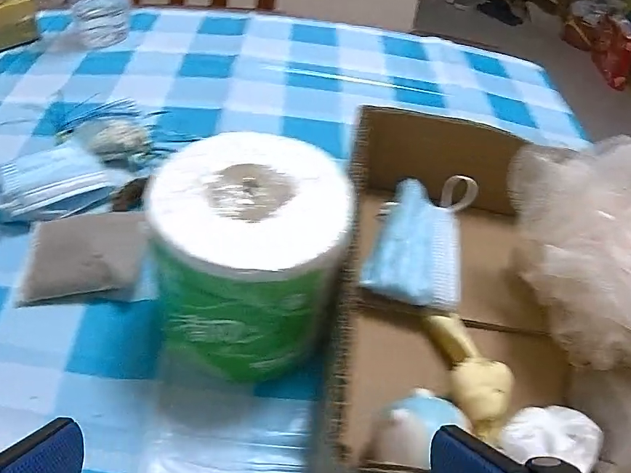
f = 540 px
**When passing the pink bath pouf @ <624, 254> over to the blue face mask @ <416, 258>, does the object travel rightward in the photo?**
No.

**If this picture were rotated 180 degrees, would the yellow plush toy @ <482, 381> end up to the right or left of the wrapped toilet roll @ <249, 254>?**
Left.

**Sweeping a ruler's edge bottom-to-top across the picture, which object does it meet first, the blue face mask @ <416, 258> or the yellow plush toy @ <482, 381>?**
The yellow plush toy.

**Sliding the blue face mask @ <416, 258> away from the wrapped toilet roll @ <249, 254>? Push it left or right, as the camera sees it?**
Right.

**Suppose the picture is reflected across a vertical line. Would the pink bath pouf @ <624, 254> then sit to the right or left of the yellow plush toy @ <482, 381>?**
Left.

**To keep the part of the cardboard box @ <424, 142> in the shot while discarding one half, right or left, which half goes?**
Left.

